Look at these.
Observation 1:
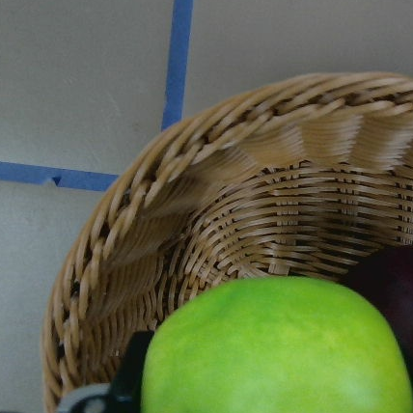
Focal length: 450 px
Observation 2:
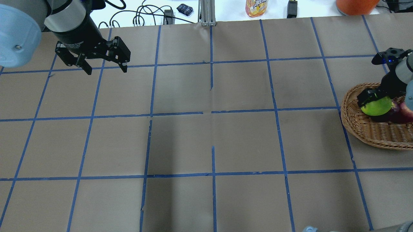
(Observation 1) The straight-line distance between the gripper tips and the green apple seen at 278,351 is 4 cm.
